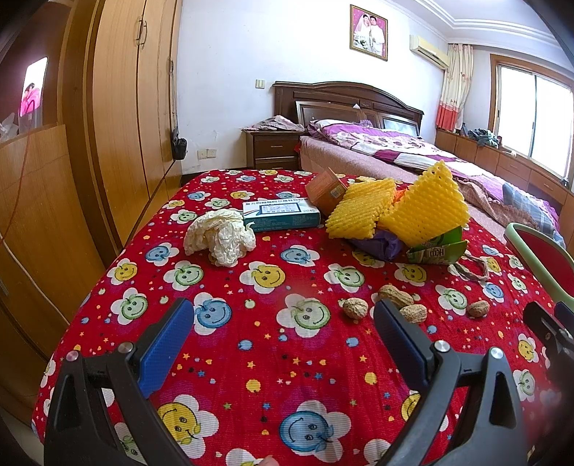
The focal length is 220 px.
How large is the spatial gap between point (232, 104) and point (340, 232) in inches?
79.46

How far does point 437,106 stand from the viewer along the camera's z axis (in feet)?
7.992

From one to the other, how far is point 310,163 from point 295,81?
3.144ft

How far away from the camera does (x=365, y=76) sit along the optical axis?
1.974 meters

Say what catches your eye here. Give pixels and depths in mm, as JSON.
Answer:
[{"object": "green carton", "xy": [437, 251], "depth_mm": 183}, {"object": "nightstand", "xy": [273, 151], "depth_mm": 1781}, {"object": "wooden wardrobe", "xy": [117, 116], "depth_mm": 480}, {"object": "purple wrapper", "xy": [379, 245], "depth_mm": 206}, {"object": "orange box", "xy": [326, 191], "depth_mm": 261}, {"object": "red smiley cloth", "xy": [266, 345], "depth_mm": 135}]

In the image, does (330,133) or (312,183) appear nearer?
(312,183)

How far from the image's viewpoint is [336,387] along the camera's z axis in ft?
0.350

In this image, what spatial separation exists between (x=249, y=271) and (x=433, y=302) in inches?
6.73

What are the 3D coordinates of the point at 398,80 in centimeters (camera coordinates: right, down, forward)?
(142.6, -194.7, 208.8)

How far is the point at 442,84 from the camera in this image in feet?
7.401

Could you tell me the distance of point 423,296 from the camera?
169 millimetres

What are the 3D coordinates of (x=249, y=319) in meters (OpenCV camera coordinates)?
(-0.028, 0.063, 0.153)

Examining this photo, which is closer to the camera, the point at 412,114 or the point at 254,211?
the point at 254,211

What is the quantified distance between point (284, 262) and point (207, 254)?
0.260ft

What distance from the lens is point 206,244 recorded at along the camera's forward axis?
207 mm

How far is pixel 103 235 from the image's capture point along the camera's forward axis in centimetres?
46.4

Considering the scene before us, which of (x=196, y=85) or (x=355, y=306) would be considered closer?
(x=355, y=306)

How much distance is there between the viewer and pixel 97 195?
417 millimetres
